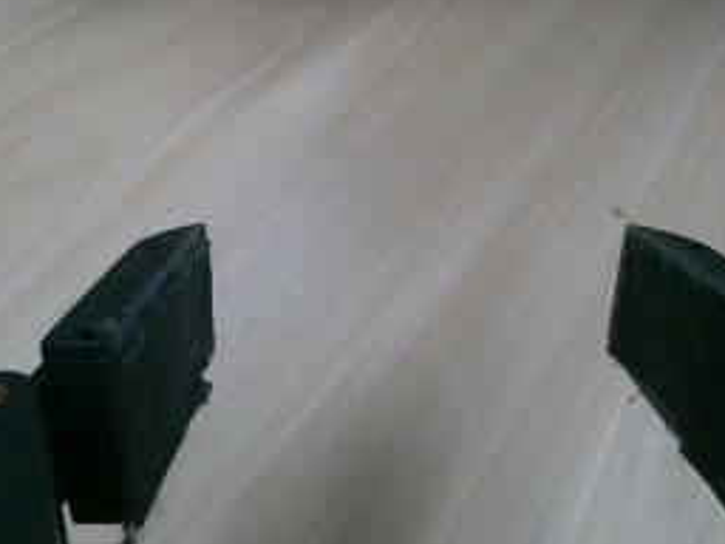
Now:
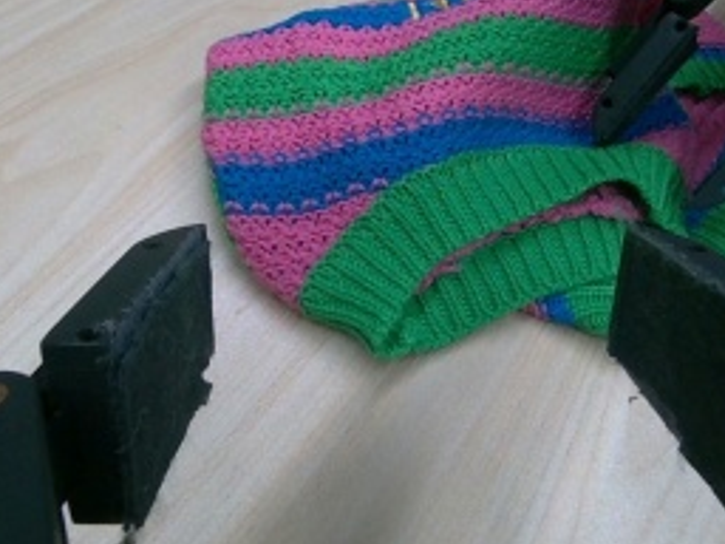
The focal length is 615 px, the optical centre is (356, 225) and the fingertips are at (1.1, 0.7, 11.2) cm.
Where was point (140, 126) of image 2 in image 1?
[149, 124]
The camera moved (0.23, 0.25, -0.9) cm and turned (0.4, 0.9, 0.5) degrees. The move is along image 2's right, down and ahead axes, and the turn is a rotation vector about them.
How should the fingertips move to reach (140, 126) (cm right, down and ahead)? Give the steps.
Match in image 1: (149, 124)
Lens distortion: small
Without the rotation = (149, 124) rotated by (-0.4, -0.9, -0.5) degrees = (138, 130)
Disparity in y = 130 - 126 = 4 px, too small to triangulate
Estimated depth ≈ 18.9 cm
Right of the camera = (x - centre x) * depth / focal length = (140 - 356) * 18.9 / 615 = -6.6 cm
Down from the camera = (y - centre y) * depth / focal length = (126 - 225) * 18.9 / 615 = -3.0 cm
Offset = (right, down, depth) - fingertips = (-6.6, -3.0, 18.9) - (1.1, 0.7, 11.2) = (-7.7, -3.7, 7.7) cm
Between the fingers? no
